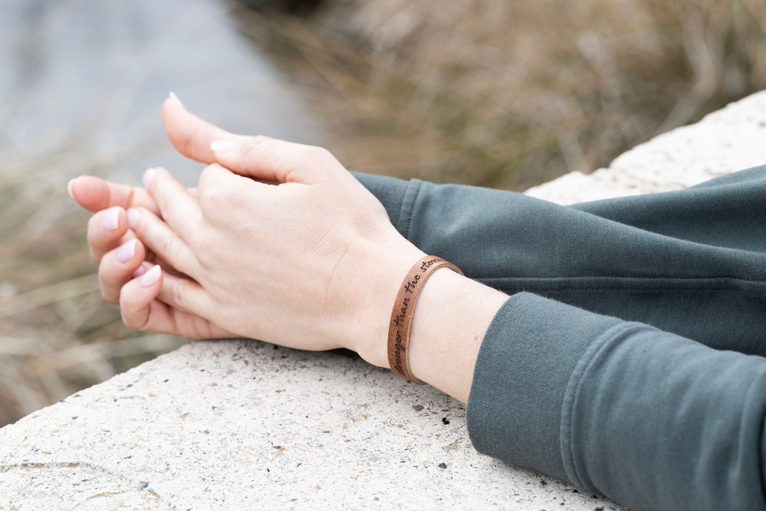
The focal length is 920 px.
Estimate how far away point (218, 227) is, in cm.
53.1
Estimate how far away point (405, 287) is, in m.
0.475
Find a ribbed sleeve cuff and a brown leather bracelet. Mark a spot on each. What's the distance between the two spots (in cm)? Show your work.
Ribbed sleeve cuff: pixel (528, 380), depth: about 42.4 cm
Brown leather bracelet: pixel (407, 312), depth: about 47.0 cm
Gap in the image plane: about 6.2 cm
Depth gap = 47.0 - 42.4 = 4.6 cm
Total distance = sqrt(gap in the image plane^2 + depth gap^2) = sqrt(6.2^2 + 4.6^2) = 7.7 cm
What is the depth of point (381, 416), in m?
0.493
